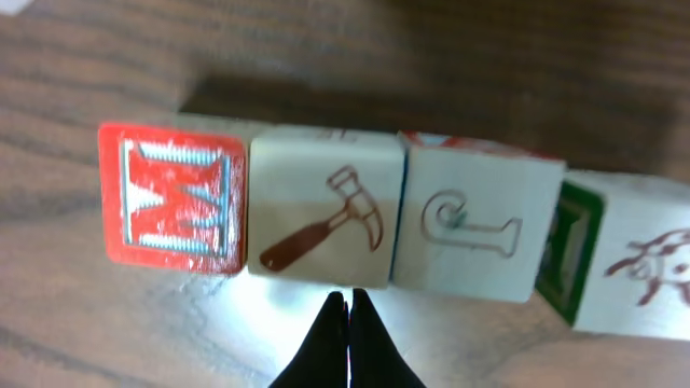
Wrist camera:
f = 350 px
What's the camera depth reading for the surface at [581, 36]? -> 8.6 centimeters
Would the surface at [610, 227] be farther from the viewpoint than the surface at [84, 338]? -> nope
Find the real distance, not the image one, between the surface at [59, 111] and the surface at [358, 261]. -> 9.5 centimeters
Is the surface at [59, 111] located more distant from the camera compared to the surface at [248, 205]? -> yep
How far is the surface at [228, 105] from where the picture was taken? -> 9.5 centimeters
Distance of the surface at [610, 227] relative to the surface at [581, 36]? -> 5.0 centimeters
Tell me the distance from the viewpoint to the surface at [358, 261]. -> 7.3 centimeters
